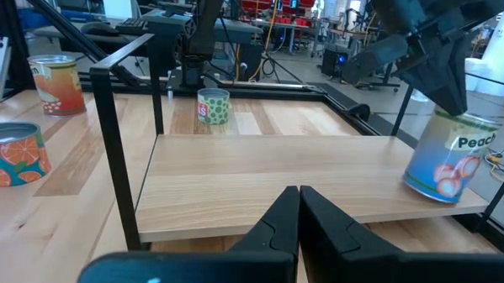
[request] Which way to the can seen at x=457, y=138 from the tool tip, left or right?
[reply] right
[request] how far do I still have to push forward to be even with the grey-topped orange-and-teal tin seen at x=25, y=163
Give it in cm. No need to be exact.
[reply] around 20 cm
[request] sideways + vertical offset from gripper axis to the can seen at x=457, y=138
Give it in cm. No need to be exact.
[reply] right 19 cm, down 3 cm
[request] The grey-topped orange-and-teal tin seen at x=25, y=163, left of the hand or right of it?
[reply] left
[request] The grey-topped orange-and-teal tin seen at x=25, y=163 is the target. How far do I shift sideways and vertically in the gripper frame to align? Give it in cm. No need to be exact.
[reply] left 31 cm, down 7 cm
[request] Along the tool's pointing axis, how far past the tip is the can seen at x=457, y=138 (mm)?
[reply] around 188 mm
